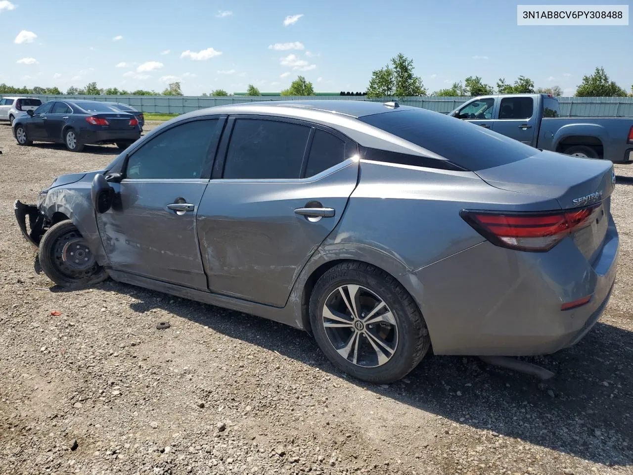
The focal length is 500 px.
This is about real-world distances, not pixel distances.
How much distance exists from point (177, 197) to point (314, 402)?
1819 mm

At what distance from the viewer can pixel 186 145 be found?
3891 millimetres

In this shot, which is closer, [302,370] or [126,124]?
[302,370]

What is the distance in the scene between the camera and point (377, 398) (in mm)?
2965

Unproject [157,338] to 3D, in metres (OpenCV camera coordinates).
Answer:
(-1.19, 0.75, 3.74)

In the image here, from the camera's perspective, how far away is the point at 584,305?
2.59 meters

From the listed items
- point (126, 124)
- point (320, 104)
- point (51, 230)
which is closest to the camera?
point (320, 104)

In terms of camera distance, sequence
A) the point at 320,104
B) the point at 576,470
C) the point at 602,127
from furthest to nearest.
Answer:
the point at 602,127, the point at 320,104, the point at 576,470

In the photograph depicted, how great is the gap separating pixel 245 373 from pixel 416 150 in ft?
5.82

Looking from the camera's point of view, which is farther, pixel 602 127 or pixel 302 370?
pixel 602 127

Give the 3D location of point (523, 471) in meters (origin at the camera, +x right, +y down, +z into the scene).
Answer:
(0.98, 1.11, 2.36)

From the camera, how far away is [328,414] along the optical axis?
9.29ft

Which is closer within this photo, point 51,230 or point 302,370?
point 302,370

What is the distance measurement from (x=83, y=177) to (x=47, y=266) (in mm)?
894

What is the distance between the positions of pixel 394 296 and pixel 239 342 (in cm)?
139

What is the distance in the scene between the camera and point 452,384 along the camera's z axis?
10.2ft

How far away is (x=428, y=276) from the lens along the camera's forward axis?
265 cm

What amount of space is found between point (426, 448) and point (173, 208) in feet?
7.88

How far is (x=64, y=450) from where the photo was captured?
2572mm

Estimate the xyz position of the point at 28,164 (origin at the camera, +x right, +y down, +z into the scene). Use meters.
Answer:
(-7.56, -1.93, 13.12)

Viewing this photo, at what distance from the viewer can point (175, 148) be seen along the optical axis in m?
3.96

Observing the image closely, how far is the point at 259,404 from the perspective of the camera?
2918mm

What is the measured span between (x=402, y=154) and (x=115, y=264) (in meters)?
2.81
